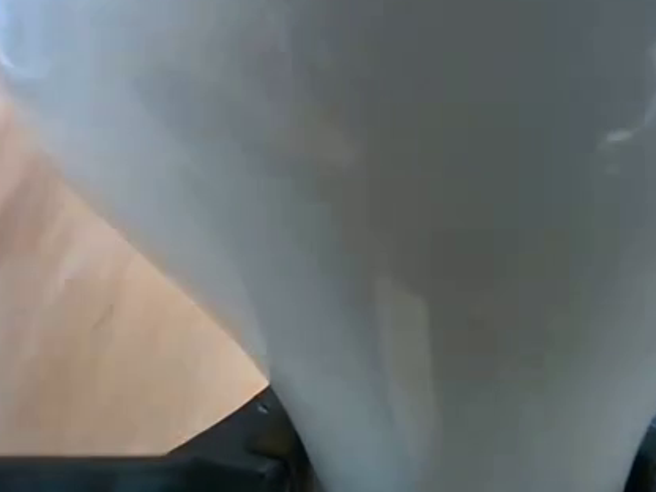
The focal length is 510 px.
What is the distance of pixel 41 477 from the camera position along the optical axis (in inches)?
1.46

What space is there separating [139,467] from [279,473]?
0.080 feet

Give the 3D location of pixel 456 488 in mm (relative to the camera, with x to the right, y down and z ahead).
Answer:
(16, 30, 62)

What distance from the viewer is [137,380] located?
0.12 metres

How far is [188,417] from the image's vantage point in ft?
0.40

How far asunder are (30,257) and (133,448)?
47 millimetres

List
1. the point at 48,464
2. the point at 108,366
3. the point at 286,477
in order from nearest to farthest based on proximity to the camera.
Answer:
the point at 48,464 < the point at 286,477 < the point at 108,366

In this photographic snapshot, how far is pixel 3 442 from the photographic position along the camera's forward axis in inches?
3.95

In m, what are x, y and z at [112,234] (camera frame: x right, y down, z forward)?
(-0.051, -0.003, 0.127)

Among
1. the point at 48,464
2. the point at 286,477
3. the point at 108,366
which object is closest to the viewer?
the point at 48,464

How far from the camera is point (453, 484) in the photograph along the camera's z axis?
0.203 ft

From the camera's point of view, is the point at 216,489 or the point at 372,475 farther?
the point at 372,475

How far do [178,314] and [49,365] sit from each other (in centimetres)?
3.0

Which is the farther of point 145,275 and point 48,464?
point 145,275

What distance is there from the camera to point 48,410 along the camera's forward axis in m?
0.11

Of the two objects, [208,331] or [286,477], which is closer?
[286,477]

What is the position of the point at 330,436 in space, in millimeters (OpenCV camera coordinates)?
(0, 26, 68)

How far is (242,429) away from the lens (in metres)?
0.06

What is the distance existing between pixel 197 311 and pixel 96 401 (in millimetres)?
31

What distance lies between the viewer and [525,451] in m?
0.06

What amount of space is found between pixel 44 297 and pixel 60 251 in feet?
0.04

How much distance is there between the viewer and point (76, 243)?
4.76 inches
